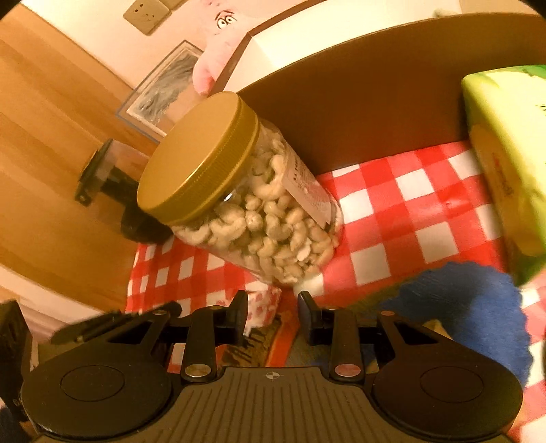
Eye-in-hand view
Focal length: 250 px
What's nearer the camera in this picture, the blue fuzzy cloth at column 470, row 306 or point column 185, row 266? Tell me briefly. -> the blue fuzzy cloth at column 470, row 306
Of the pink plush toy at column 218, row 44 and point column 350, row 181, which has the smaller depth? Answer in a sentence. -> That would be point column 350, row 181.
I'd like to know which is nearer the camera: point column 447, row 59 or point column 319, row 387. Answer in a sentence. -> The closer one is point column 319, row 387.
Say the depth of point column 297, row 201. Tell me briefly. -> Depth: 16.3 cm.
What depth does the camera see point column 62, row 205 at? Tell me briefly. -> Roughly 32.4 cm from the viewpoint.
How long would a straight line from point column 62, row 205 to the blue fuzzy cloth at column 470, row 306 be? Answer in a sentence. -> It comes to 51.5 cm.
